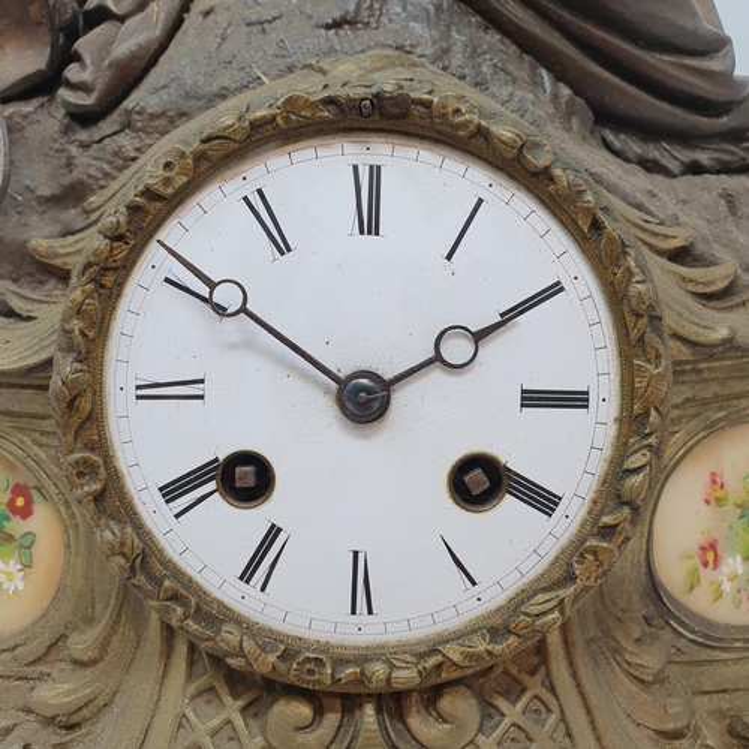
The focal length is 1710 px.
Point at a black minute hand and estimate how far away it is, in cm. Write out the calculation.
Location: (249, 313)
Opposite edges: (156, 240), (340, 382)
Size in the image = sqrt((340 - 156)**2 + (382 - 240)**2) = 232 px
Real size ~ 4.3 cm
Distance = focal length * real size / size in the image = 1710 * 4.3 / 232 = 31.7 cm
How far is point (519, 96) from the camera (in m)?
0.35
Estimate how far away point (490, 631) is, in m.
0.32
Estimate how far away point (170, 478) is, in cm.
31.8
